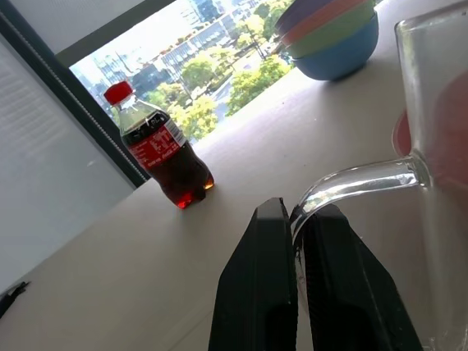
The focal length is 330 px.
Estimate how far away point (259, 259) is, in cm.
6.8
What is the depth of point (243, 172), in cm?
38.6
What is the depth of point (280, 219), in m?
0.08
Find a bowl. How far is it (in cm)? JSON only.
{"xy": [342, 58], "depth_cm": 42.8}
